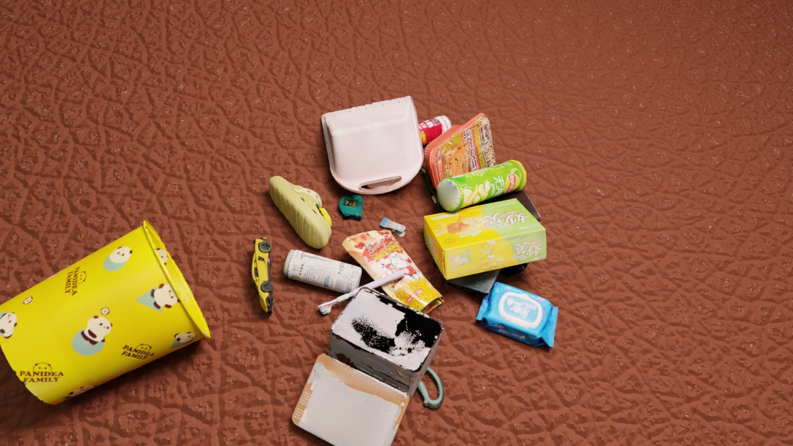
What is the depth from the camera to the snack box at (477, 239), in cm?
114.2
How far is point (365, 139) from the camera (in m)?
1.20
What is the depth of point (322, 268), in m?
1.09
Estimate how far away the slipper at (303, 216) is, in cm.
117.3
